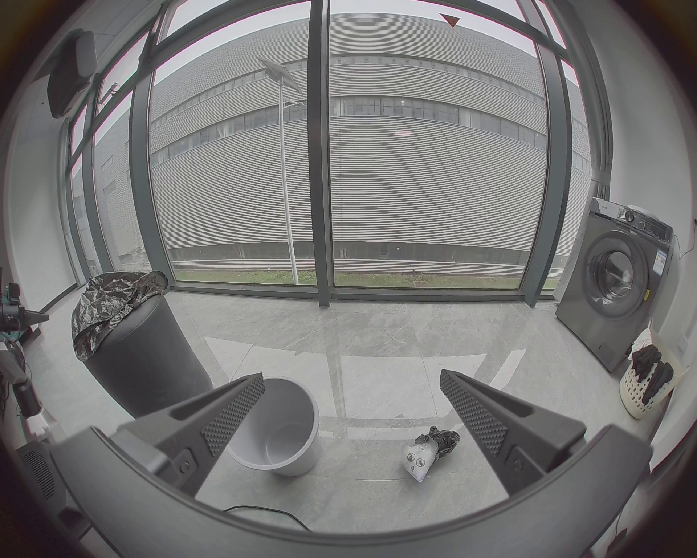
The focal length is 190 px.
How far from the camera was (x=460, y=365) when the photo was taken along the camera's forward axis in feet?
2.102

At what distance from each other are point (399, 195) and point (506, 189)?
0.668 meters

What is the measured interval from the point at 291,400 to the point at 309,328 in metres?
0.461

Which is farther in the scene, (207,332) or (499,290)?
(499,290)

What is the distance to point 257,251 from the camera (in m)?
1.102

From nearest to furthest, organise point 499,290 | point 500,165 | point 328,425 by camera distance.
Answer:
point 328,425
point 500,165
point 499,290

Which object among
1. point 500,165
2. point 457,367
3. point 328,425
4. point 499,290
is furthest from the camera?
point 499,290

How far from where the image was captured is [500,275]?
105.8cm

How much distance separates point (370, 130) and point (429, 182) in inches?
15.68

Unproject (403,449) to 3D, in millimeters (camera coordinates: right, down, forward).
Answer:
(152, 468, 400)

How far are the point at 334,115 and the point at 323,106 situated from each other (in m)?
0.078

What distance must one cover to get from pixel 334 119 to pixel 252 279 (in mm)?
1075

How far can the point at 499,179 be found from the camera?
80.7 centimetres

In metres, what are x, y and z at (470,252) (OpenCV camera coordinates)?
(0.737, -0.166, 1.011)

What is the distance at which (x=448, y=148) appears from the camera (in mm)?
776

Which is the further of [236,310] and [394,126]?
[236,310]

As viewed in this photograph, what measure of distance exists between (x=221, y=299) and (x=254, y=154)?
3.036 ft

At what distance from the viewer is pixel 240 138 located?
2.617 feet

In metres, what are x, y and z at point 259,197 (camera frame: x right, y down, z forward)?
(-0.502, -0.464, 0.950)

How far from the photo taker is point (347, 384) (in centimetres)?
60.9

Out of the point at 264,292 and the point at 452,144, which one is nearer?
the point at 452,144

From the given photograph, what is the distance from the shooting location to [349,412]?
0.513 meters

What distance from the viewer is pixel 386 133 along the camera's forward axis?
0.776 m
